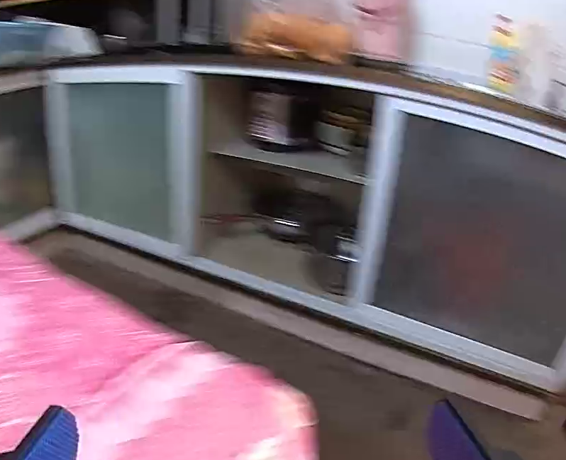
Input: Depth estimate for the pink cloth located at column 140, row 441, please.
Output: Roughly 24.8 centimetres from the viewpoint.
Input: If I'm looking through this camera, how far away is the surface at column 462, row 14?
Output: 119.9 centimetres.
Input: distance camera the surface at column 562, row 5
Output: 102.9 centimetres or so.
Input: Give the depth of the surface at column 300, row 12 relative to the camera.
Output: That's 93.8 centimetres.
